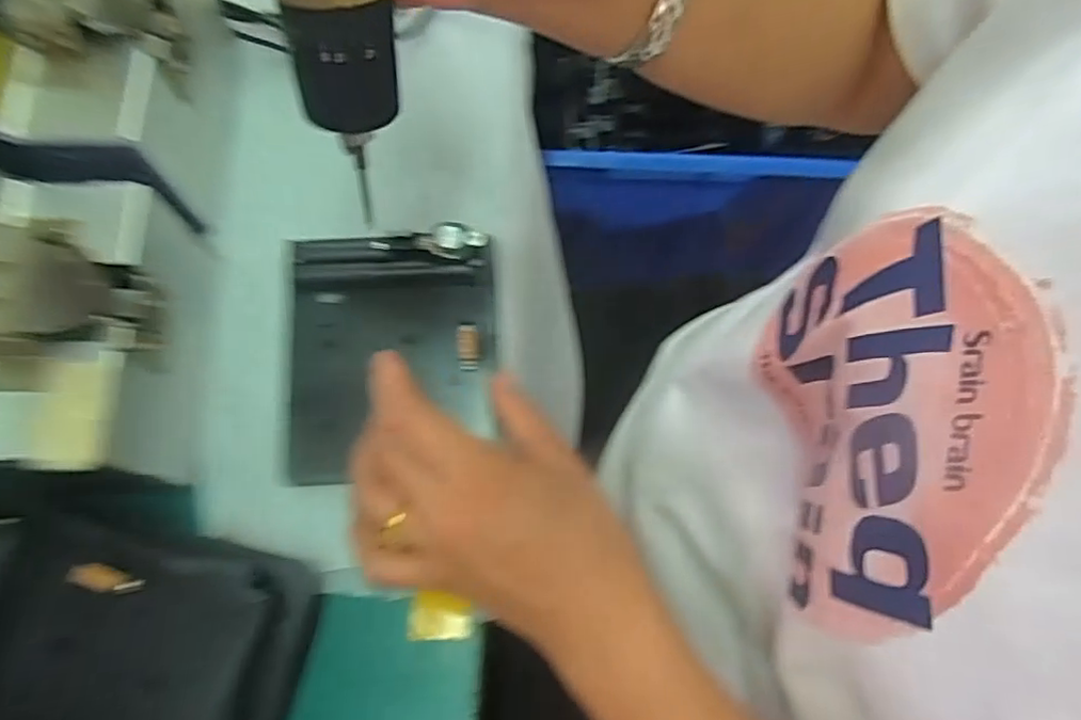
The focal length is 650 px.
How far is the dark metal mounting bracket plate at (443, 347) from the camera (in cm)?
33.2
